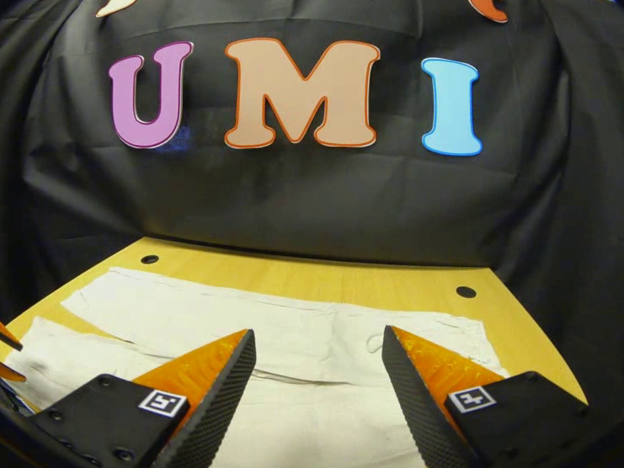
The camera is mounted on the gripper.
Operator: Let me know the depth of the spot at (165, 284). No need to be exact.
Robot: Approx. 57 cm.
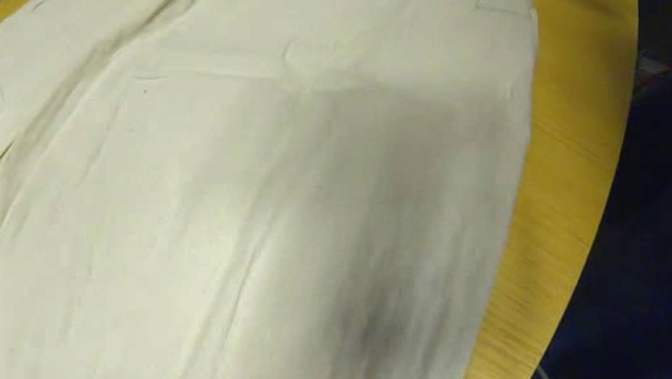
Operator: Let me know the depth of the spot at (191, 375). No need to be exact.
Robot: Approx. 12 cm.
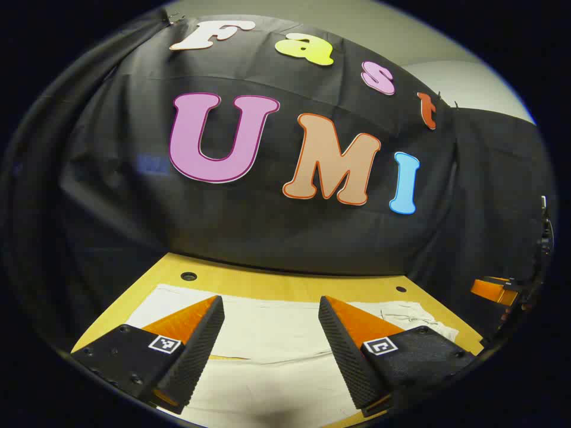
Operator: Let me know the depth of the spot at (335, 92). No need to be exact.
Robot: Approx. 47 cm.
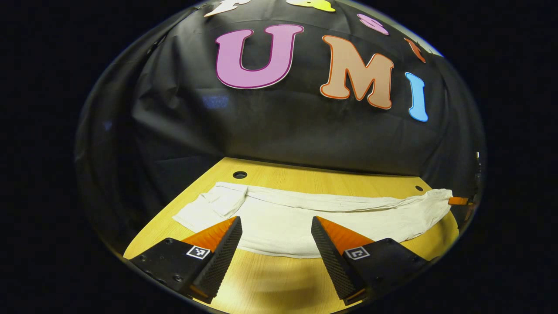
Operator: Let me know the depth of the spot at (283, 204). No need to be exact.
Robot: Approx. 37 cm.
